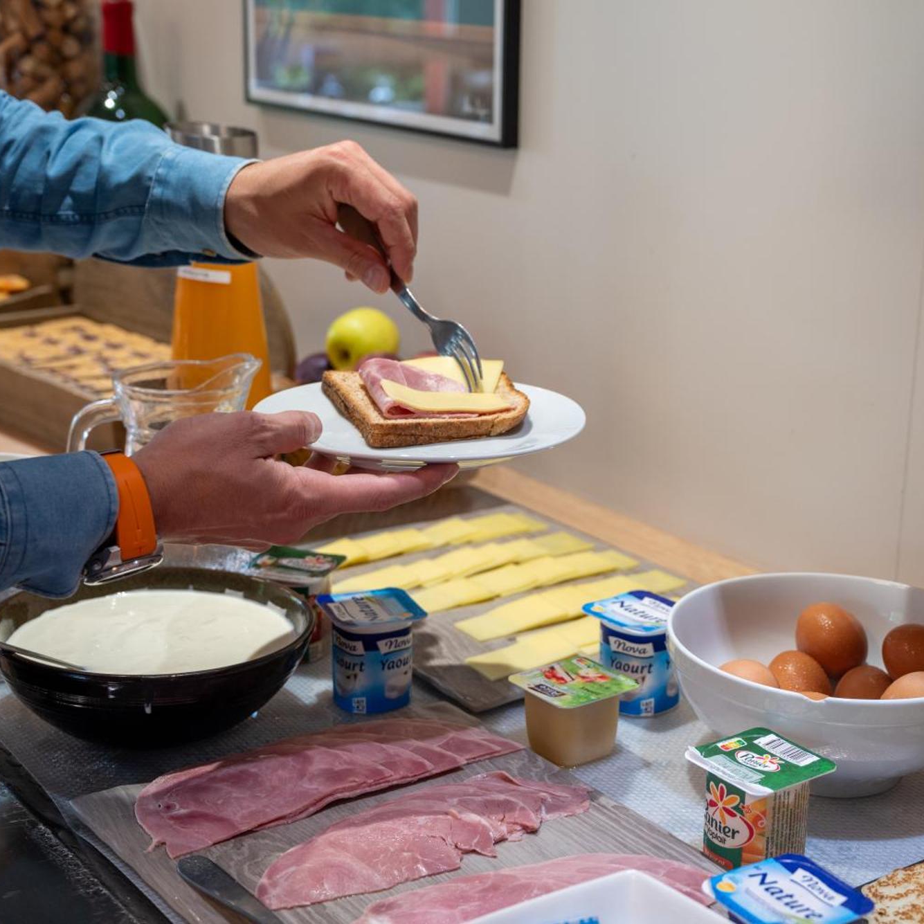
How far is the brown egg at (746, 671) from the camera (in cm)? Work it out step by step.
Edges: (721, 665), (777, 684)
Actual size ≈ 4.3 cm
Size in pixels = sqrt((777 - 721)^2 + (684 - 665)^2) = 59 px
Focal length ≈ 1370 px
Depth = focal length * actual size / size in pixels = 1370 * 4.3 / 59 = 99.8 cm
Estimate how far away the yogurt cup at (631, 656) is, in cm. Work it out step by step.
Edges: (635, 590), (635, 717)
Actual size ≈ 10.4 cm
Size in pixels = 717 - 590 = 127 px
Depth = focal length * actual size / size in pixels = 1370 * 10.4 / 127 = 112.2 cm
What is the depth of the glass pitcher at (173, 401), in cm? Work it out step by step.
Edges: (67, 440), (259, 361)
Actual size ≈ 18.1 cm
Size in pixels = sqrt((259 - 67)^2 + (440 - 361)^2) = 208 px
Depth = focal length * actual size / size in pixels = 1370 * 18.1 / 208 = 119.2 cm
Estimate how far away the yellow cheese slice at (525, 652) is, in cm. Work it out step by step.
Edges: (467, 663), (599, 627)
Actual size ≈ 12.1 cm
Size in pixels = sqrt((599 - 467)^2 + (663 - 627)^2) = 137 px
Depth = focal length * actual size / size in pixels = 1370 * 12.1 / 137 = 121.0 cm
